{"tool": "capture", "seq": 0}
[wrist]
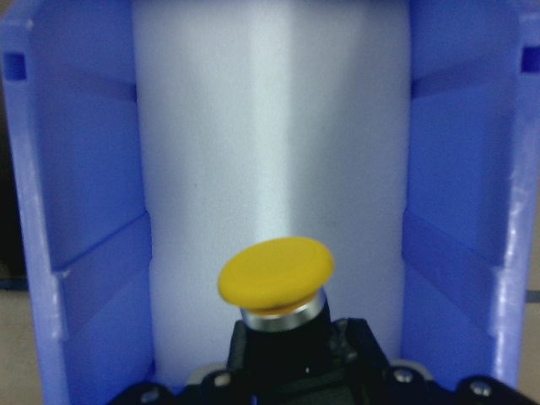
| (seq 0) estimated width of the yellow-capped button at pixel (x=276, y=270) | 1.5 inches |
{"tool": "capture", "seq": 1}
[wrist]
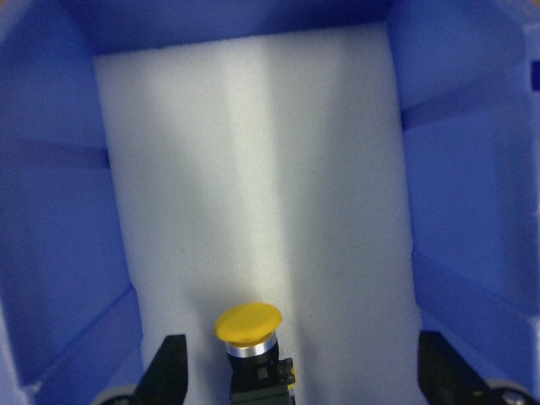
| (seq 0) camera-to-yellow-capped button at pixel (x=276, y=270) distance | 5.2 inches |
